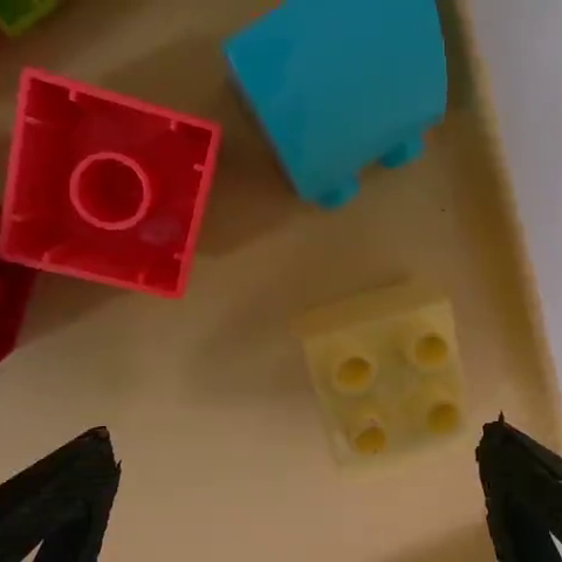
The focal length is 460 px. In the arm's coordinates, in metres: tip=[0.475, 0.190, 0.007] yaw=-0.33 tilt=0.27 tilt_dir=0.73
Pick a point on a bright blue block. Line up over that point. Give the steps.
Bright blue block: at (338, 89)
Where the gripper would land: (286, 398)
Offset right in the image: about 0.006 m
Offset up in the image: about 0.070 m
Image right, in the arm's axes = (cos(yaw), sin(yaw)) = (cos(-0.33), sin(-0.33)) = (0.946, -0.324)
Image up, in the arm's axes = (-sin(yaw), cos(yaw)) = (0.324, 0.946)
Move = offset right * image right + offset up * image up = 0.006 * (0.946, -0.324) + 0.070 * (0.324, 0.946) = (0.028, 0.064) m
Goal = tip + move = (0.475, 0.190) + (0.028, 0.064) = (0.503, 0.254) m
Distance to move = sqrt(0.028^2 + 0.064^2) = 0.070 m
Lined up before the move (within 0.02 m)? 0.070 >= 0.02, so no
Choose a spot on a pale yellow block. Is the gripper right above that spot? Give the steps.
Pale yellow block: at (388, 379)
Where the gripper would land: (286, 398)
Offset right in the image: about 0.020 m
Offset up in the image: about 0.013 m
Image right, in the arm's axes = (cos(yaw), sin(yaw)) = (cos(-0.33), sin(-0.33)) = (0.946, -0.324)
Image up, in the arm's axes = (-sin(yaw), cos(yaw)) = (0.324, 0.946)
Move = offset right * image right + offset up * image up = 0.020 * (0.946, -0.324) + 0.013 * (0.324, 0.946) = (0.023, 0.006) m
Goal = tip + move = (0.475, 0.190) + (0.023, 0.006) = (0.498, 0.196) m
Distance to move = sqrt(0.023^2 + 0.006^2) = 0.024 m
Lined up (within 0.02 m)? 0.024 >= 0.02, so no
